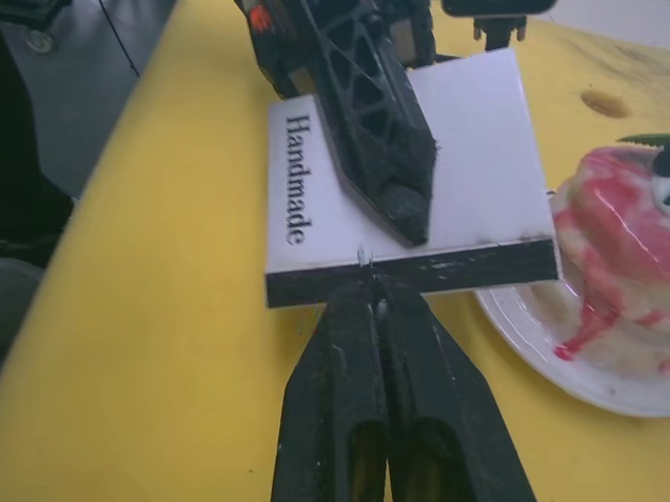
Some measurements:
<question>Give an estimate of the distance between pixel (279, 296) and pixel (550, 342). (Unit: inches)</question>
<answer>4.6 inches</answer>
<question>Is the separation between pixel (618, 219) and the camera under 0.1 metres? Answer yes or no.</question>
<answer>no</answer>
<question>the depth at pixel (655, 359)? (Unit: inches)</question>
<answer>6.0 inches</answer>
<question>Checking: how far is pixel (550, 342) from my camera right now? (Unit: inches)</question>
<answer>6.5 inches</answer>
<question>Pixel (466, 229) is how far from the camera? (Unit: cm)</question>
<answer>11.1 centimetres</answer>
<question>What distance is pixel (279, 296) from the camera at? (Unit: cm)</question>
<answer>11.8 centimetres</answer>
